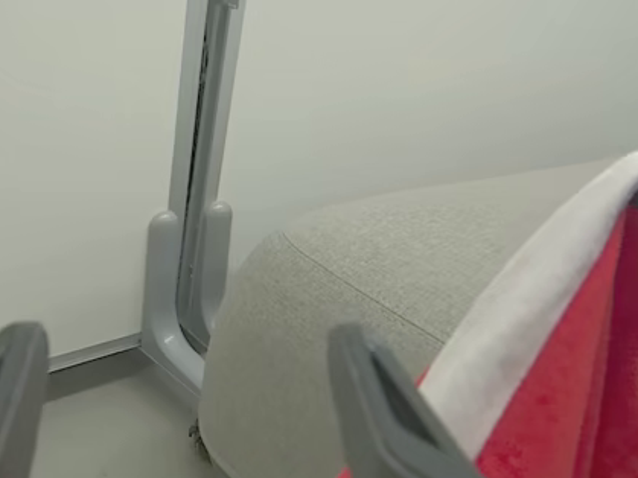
Q: camera to the surface at x=25, y=168 distance pls
(in cm) Don't use digits.
A: Seventy-one centimetres
Q: How much distance separates the camera from the surface at x=529, y=90, in cm? Don't use digits.
A: One hundred twenty-four centimetres
Q: Is the surface at x=602, y=428 further back in the scene than the surface at x=207, y=119? Answer yes or no.
A: No
Q: Let me check the distance from the surface at x=207, y=119 to the surface at x=583, y=101. (in cm) Don't use digits.
A: Seventy-seven centimetres
Q: Is the surface at x=583, y=101 less than 300 centimetres from the camera? Answer yes or no.
A: Yes
Q: how far away is the surface at x=577, y=133 from the camera in this shot
(in cm) Don't use digits.
A: One hundred thirty-nine centimetres
Q: If you measured straight from the surface at x=602, y=428 to the surface at x=577, y=133 with a ruler, what would you get, in cm? Don't use digits.
A: One hundred thirty centimetres
